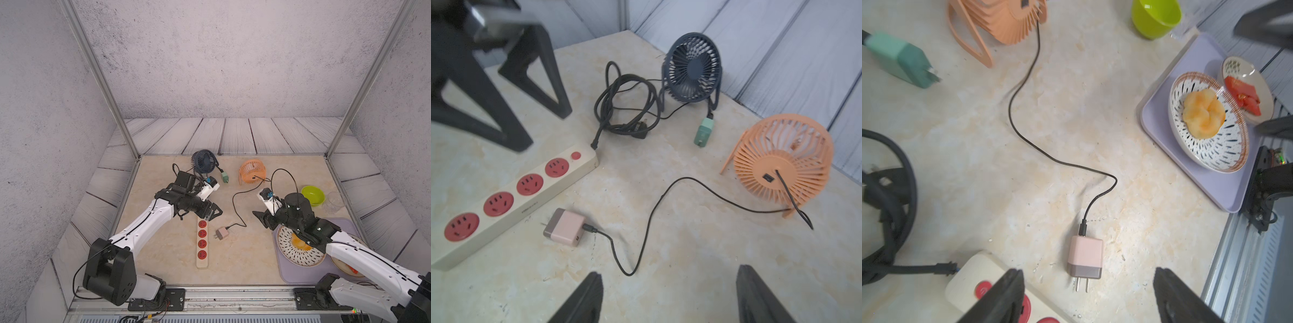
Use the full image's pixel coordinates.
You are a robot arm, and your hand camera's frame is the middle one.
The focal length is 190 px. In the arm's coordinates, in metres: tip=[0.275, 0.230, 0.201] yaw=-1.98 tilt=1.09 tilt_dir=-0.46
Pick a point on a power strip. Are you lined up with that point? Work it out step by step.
Power strip: at (510, 199)
Where the gripper would land if lowered straight down: (649, 298)
Error right in the image ≈ -0.209 m
Error up in the image ≈ 0.110 m
Image right, in the arm's axes = (cos(yaw), sin(yaw)) = (cos(-1.98), sin(-1.98)) = (-0.398, -0.917)
Image up, in the arm's axes = (-sin(yaw), cos(yaw)) = (0.917, -0.398)
Move = error right * image right + error up * image up = -0.209 * (-0.398, -0.917) + 0.110 * (0.917, -0.398) = (0.184, 0.148) m
Target = tip + move = (0.275, 0.230) + (0.184, 0.148) = (0.459, 0.378) m
Length of the move = sqrt(0.184^2 + 0.148^2) = 0.236 m
Lined up (within 0.02 m)? 0.236 >= 0.02, so no
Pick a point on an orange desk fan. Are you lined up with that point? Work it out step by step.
Orange desk fan: at (782, 165)
Where the gripper would land if lowered straight down: (649, 298)
Error right in the image ≈ 0.180 m
Error up in the image ≈ 0.146 m
Image right, in the arm's axes = (cos(yaw), sin(yaw)) = (cos(-1.98), sin(-1.98)) = (-0.398, -0.917)
Image up, in the arm's axes = (-sin(yaw), cos(yaw)) = (0.917, -0.398)
Move = error right * image right + error up * image up = 0.180 * (-0.398, -0.917) + 0.146 * (0.917, -0.398) = (0.062, -0.223) m
Target = tip + move = (0.275, 0.230) + (0.062, -0.223) = (0.337, 0.007) m
Length of the move = sqrt(0.062^2 + (-0.223)^2) = 0.231 m
Lined up (within 0.02 m)? 0.231 >= 0.02, so no
